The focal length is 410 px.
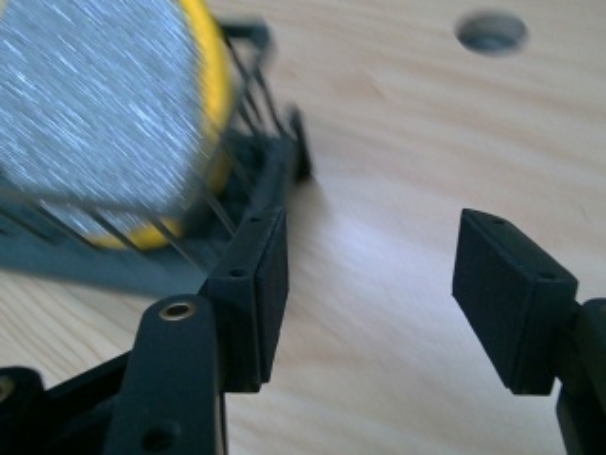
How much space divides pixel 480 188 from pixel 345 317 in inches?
4.14

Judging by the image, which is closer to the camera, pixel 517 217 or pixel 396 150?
pixel 517 217

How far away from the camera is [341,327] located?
20.3cm

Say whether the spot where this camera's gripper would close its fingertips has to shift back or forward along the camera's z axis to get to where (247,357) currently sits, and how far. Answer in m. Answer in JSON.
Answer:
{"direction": "back", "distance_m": 0.033}

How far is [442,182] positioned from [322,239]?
7.6cm

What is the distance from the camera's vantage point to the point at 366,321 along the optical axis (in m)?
0.202

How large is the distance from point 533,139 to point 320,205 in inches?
5.23

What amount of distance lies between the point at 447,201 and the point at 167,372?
198 millimetres

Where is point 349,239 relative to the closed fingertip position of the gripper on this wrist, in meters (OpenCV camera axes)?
(0.007, 0.000, 0.115)

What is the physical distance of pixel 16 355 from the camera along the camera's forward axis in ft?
0.763

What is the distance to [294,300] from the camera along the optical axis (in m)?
0.216

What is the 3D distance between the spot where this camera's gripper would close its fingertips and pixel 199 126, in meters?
0.081

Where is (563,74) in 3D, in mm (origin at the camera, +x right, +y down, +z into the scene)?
(170, -100, 254)

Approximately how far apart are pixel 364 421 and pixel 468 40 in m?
0.265

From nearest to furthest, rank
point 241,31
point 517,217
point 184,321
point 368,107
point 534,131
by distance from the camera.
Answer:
point 184,321 → point 241,31 → point 517,217 → point 534,131 → point 368,107

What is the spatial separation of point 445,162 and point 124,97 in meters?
0.171

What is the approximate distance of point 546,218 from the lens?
0.208m

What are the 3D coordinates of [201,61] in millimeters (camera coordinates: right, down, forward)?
(-36, -60, 153)

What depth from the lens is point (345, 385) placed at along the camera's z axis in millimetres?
189

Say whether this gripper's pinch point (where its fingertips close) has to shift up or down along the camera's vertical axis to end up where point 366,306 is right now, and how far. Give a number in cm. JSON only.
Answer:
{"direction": "down", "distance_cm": 3.3}

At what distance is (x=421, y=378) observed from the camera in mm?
184

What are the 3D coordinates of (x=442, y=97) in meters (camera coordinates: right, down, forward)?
(0.092, -0.086, 0.264)

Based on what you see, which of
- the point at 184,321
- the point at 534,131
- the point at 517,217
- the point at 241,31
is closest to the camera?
the point at 184,321

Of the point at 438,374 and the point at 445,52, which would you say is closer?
the point at 438,374

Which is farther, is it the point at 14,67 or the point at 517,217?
the point at 517,217

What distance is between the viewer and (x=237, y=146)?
0.225 meters

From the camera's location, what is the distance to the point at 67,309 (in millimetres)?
240
